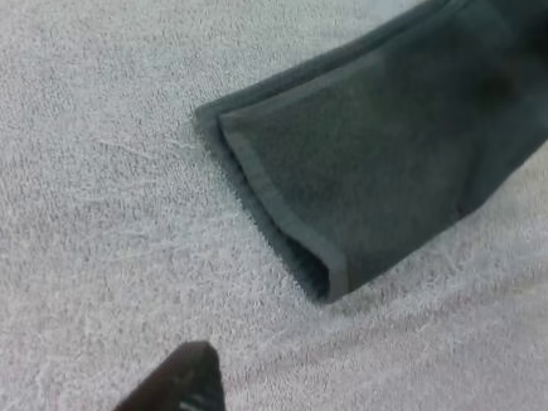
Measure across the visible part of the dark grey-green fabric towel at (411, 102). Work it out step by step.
Physical size ≈ 12.7 cm
Opposite edges: (369, 33), (477, 207)
Size in the image = √((477 - 369)² + (207 - 33)²) = 205 px
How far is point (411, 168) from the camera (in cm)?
44.6
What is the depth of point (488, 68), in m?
0.520
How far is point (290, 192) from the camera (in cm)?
39.3
